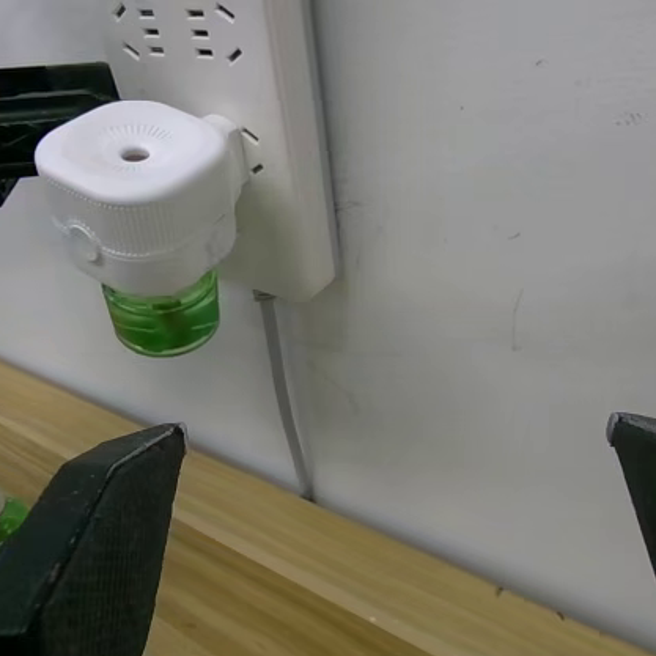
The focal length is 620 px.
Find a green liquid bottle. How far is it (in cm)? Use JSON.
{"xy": [156, 326], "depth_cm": 23.0}
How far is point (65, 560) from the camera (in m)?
0.063
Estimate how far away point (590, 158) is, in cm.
20.8
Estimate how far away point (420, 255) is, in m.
0.270
